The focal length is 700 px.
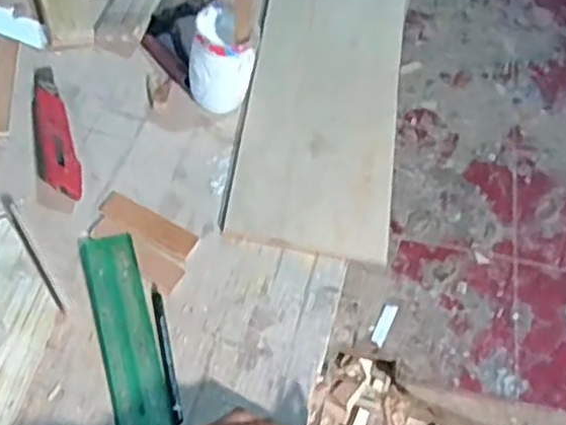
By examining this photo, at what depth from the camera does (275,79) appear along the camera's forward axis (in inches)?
30.20

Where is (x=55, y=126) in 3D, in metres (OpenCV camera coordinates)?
(-0.225, -0.084, 0.684)

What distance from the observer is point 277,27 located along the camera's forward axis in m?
0.812

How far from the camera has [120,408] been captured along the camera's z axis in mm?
564

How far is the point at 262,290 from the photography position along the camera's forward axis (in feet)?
2.111

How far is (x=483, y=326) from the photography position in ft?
4.378

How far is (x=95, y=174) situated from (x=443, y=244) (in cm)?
92.2

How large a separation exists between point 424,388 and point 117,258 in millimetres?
814

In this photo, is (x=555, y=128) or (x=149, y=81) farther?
(x=555, y=128)

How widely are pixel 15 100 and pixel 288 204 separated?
29.7 cm

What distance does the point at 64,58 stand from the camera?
2.441 feet

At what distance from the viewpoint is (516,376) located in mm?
1286

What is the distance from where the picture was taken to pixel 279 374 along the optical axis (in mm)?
603

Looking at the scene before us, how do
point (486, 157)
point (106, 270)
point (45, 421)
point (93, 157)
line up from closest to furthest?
point (45, 421), point (106, 270), point (93, 157), point (486, 157)

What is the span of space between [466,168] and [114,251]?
42.69 inches

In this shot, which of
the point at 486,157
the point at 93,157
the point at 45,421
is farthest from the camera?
the point at 486,157

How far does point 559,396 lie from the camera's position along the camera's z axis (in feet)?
4.193

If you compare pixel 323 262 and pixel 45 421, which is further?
pixel 323 262

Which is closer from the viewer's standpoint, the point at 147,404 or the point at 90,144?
the point at 147,404

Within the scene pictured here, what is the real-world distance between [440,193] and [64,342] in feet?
3.510

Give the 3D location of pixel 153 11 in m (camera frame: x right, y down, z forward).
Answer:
(-0.143, -0.218, 0.775)

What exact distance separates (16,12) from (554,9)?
153.0cm

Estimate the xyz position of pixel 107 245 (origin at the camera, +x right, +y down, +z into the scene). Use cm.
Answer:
(-16.1, 3.1, 63.1)
